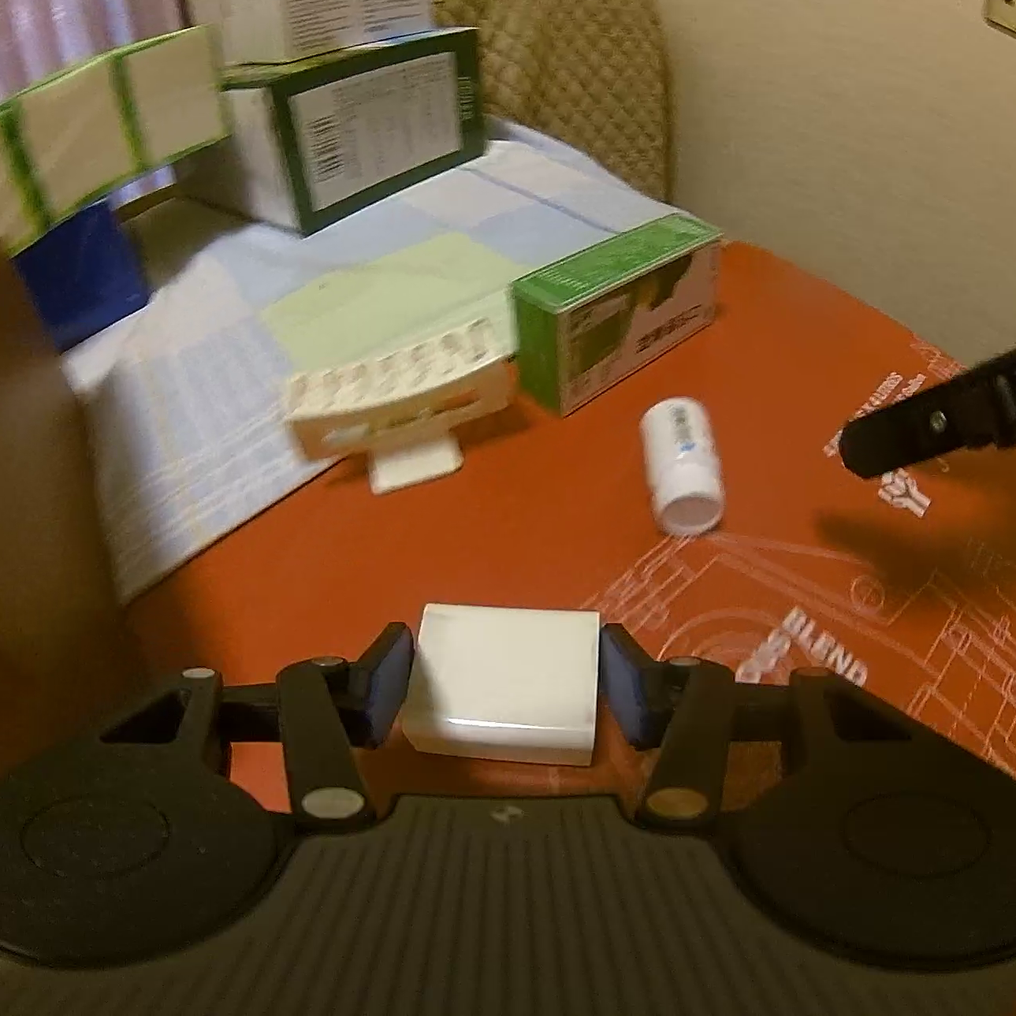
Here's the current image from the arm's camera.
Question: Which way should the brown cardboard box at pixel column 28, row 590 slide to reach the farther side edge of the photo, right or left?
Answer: Right

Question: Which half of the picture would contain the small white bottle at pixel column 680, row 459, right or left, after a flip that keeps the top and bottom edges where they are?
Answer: Left

